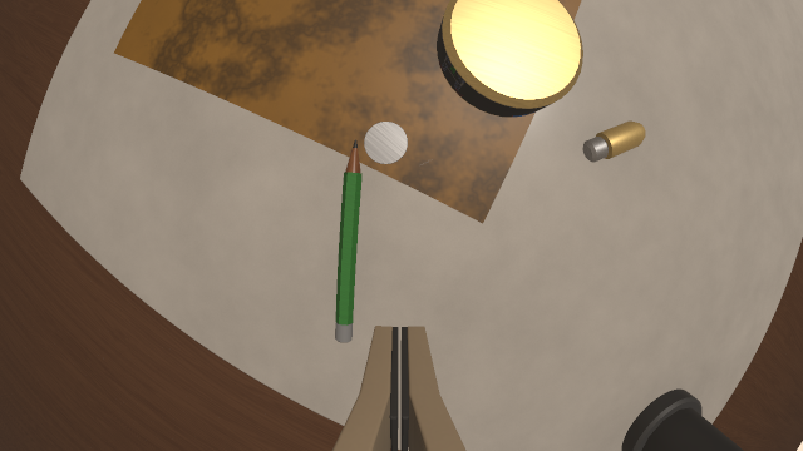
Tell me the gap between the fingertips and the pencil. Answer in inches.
4.6 inches
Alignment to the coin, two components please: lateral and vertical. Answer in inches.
left 0.3 inches; up 1.3 inches
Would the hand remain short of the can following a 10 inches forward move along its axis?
no
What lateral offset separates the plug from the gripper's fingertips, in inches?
right 5.3 inches
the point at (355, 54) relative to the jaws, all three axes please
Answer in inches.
left 1.1 inches; up 3.5 inches; forward 6.1 inches
